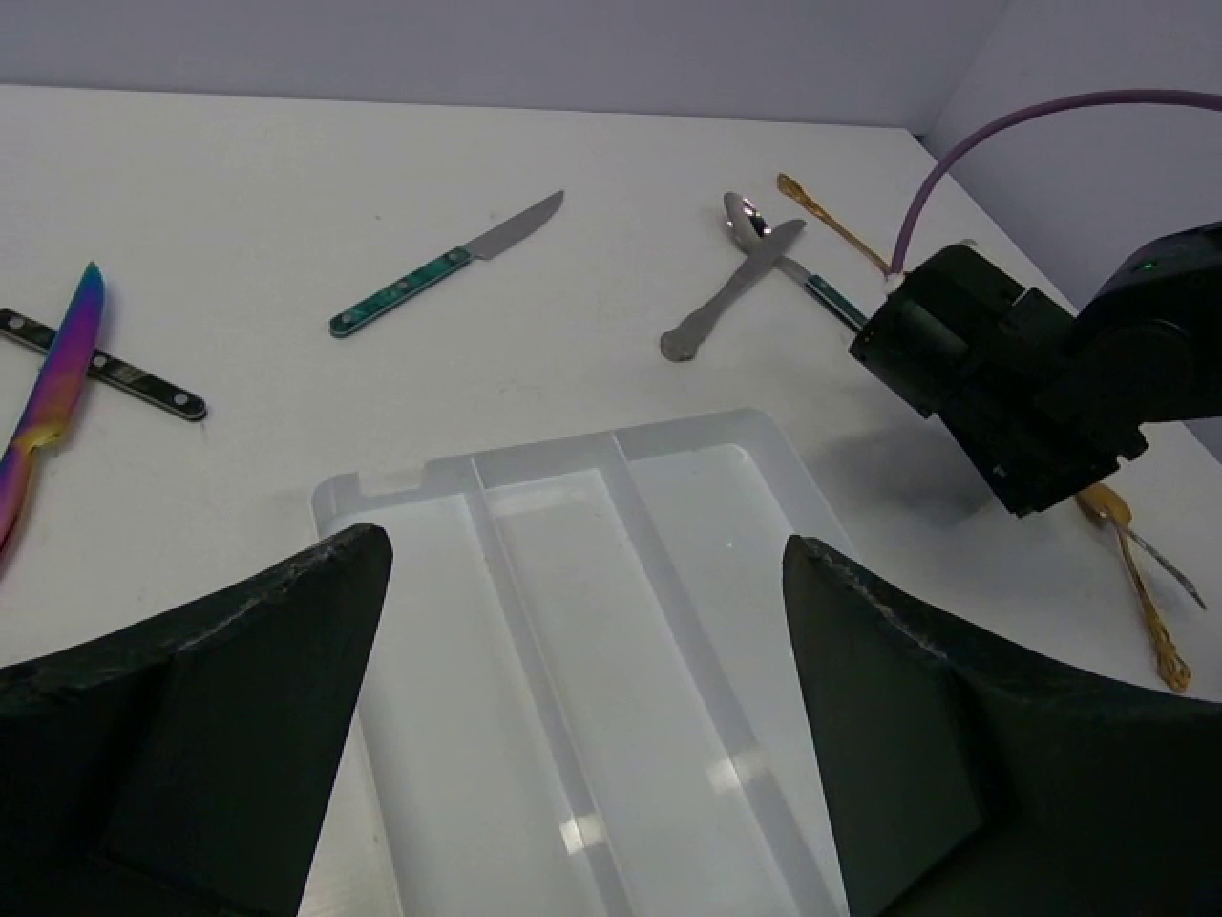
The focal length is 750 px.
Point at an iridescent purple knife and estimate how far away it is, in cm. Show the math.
Position in the image: (44, 421)
Endpoints: (28, 402), (70, 421)
Apparent size = √((70 − 28)² + (421 − 402)²) = 46 px
Real size ≈ 2.1 cm
Depth = focal length × real size ÷ apparent size = 750 × 2.1 ÷ 46 = 34.2 cm
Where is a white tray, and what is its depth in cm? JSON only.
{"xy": [583, 717], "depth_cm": 34.4}
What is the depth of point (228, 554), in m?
0.347
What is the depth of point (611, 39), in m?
0.629
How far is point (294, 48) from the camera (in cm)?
54.7
